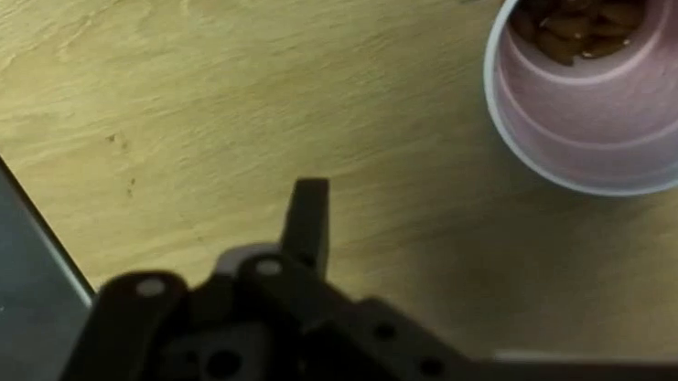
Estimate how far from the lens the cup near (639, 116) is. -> ~280 millimeters
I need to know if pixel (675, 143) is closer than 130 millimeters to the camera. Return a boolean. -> False
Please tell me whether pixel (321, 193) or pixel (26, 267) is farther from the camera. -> Pixel (26, 267)
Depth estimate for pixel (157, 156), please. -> ~405 millimeters
